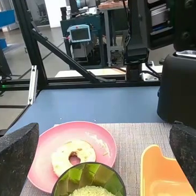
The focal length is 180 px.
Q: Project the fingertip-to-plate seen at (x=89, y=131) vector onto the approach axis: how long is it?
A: 28.2 centimetres.
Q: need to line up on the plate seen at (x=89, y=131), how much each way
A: 0.1 centimetres left, 17.1 centimetres down.
